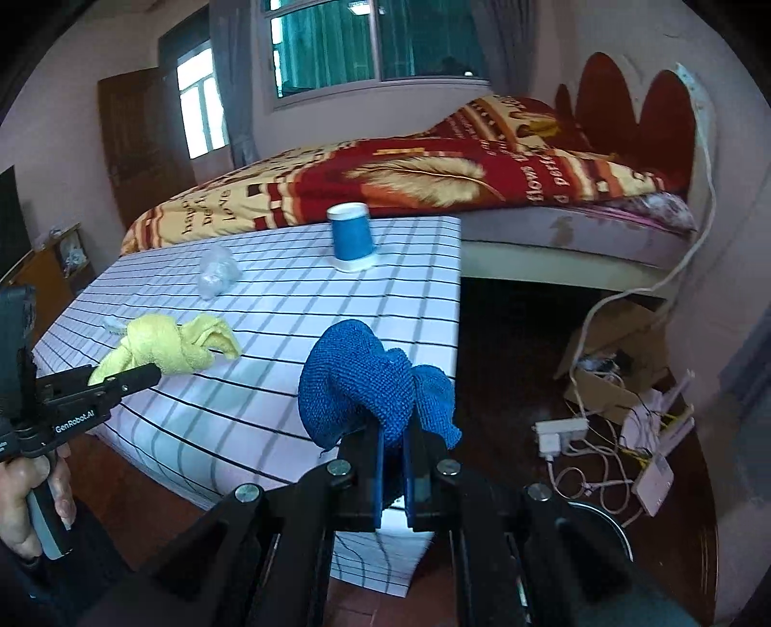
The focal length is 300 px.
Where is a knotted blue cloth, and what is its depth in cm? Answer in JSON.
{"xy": [357, 376], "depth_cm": 10.9}
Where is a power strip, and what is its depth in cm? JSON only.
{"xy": [562, 429], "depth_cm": 57.7}
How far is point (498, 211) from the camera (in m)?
0.57
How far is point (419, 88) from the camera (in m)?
1.47
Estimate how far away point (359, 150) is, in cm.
91.7
